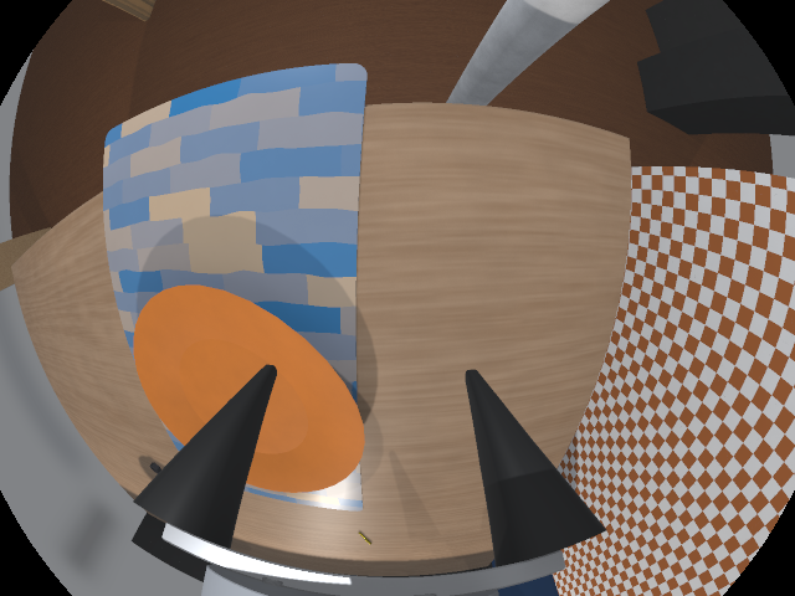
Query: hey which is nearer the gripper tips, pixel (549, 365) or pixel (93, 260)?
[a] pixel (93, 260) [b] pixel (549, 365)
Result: [b] pixel (549, 365)
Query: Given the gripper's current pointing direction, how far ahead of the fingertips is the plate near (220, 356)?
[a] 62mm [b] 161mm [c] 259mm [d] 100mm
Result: [a] 62mm
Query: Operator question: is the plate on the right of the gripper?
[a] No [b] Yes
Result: [a] No
